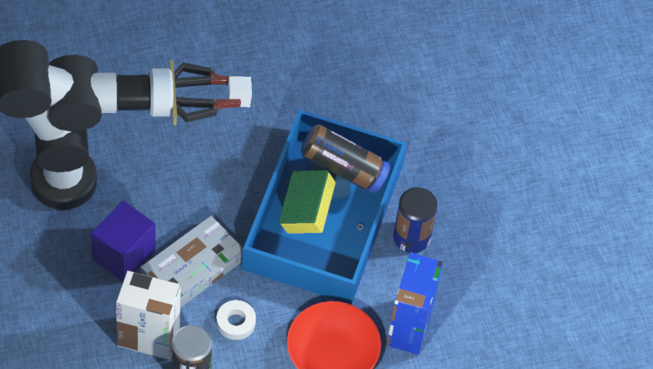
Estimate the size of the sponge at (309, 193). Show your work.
Physical span ≈ 11.2 cm
Edge pixels: (299, 232), (315, 171)
Apparent span = √((315 - 299)² + (232 - 171)²) = 63 px
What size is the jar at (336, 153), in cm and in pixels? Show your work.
Physical span ≈ 15.4 cm
Edge pixels: (305, 137), (384, 179)
Apparent span = √((384 - 305)² + (179 - 137)²) = 89 px
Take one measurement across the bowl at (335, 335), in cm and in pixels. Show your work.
Physical span ≈ 15.4 cm
Edge pixels: (288, 335), (379, 335)
Apparent span = 379 - 288 = 91 px
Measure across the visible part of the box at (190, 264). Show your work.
Physical span ≈ 13.7 cm
Edge pixels: (168, 281), (230, 235)
Apparent span = √((230 - 168)² + (281 - 235)²) = 77 px
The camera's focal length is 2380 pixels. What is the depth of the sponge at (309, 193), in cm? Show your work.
Distance = focal length · physical span / apparent span = 2380 · 11.2 / 63 = 423.1 cm
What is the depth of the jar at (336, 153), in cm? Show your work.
Distance = focal length · physical span / apparent span = 2380 · 15.4 / 89 = 411.8 cm
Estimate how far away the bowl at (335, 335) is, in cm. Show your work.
Distance = focal length · physical span / apparent span = 2380 · 15.4 / 91 = 402.8 cm
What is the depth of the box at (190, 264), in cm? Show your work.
Distance = focal length · physical span / apparent span = 2380 · 13.7 / 77 = 423.5 cm
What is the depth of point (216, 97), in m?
4.279
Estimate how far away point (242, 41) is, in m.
4.344
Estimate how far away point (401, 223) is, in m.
4.071
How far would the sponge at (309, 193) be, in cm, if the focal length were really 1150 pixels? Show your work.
Distance = focal length · physical span / apparent span = 1150 · 11.2 / 63 = 204.4 cm
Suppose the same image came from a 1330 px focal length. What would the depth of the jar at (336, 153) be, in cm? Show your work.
Distance = focal length · physical span / apparent span = 1330 · 15.4 / 89 = 230.1 cm
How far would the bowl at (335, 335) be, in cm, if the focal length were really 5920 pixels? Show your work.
Distance = focal length · physical span / apparent span = 5920 · 15.4 / 91 = 1001.8 cm
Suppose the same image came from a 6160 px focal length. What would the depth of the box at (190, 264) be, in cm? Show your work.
Distance = focal length · physical span / apparent span = 6160 · 13.7 / 77 = 1096.0 cm
